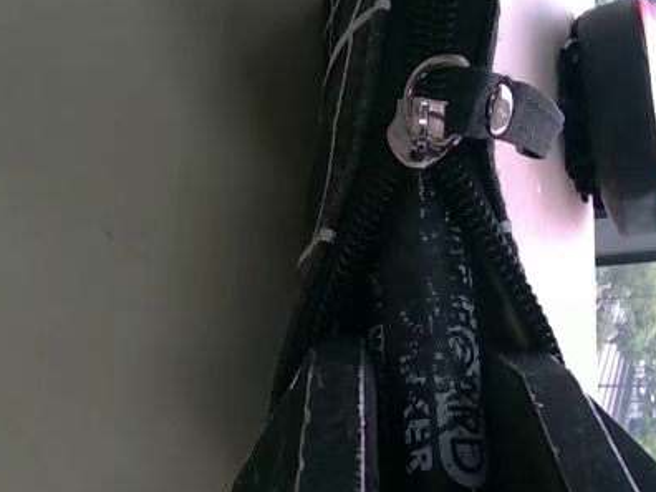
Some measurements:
Report the depth value at pixel 348,381.
It's 7.8 centimeters away.

Estimate how far from the lens the marker @ 431,416 is.
The marker @ 431,416 sits about 8.1 centimeters away.

Find the distance between the marker @ 431,416 and pixel 355,428.
About 1.6 centimeters apart.

Tell me the distance between pixel 322,345 and pixel 401,431.
Roughly 1.6 centimeters in a straight line.

Along the viewing direction, how far away is pixel 434,386?
Roughly 8.3 centimeters.

Guess how far pixel 355,428 is from the lens.
I'd say 6.9 centimeters.

Quick one: pixel 646,222 or pixel 322,345, which is farther out from the camera?
Pixel 646,222 is farther.

Please tell me the depth of pixel 633,467 as seen from the camera.
6.2 centimeters.

